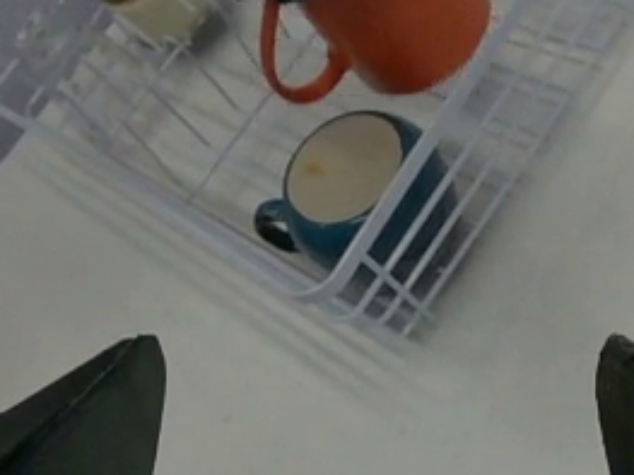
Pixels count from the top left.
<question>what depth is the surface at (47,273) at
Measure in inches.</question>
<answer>Roughly 26.5 in from the viewpoint.</answer>
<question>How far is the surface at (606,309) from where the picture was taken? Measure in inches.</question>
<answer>About 17.5 in from the camera.</answer>
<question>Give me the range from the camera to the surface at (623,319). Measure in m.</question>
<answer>Somewhere near 0.436 m.</answer>
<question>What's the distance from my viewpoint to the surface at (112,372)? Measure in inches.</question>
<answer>The camera is 5.1 in from the surface at (112,372).</answer>
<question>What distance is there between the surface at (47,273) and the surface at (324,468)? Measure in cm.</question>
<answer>Estimated: 28.3 cm.</answer>
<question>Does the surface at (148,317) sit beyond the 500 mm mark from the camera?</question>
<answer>yes</answer>
